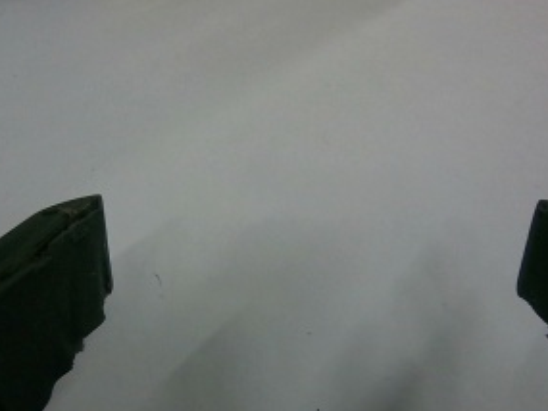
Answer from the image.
Prompt: I'd like the distance from the camera to the spot at column 281, row 216. Answer in millimetres.
Response: 151 mm from the camera.

Prompt: Give me the range from the camera to the spot at column 475, row 68. Answer in millimetres.
Response: Somewhere near 211 mm.

Prompt: I'd like to know which is nearer the camera: the spot at column 75, row 267 or the spot at column 202, row 346.
Response: The nearer one is the spot at column 75, row 267.

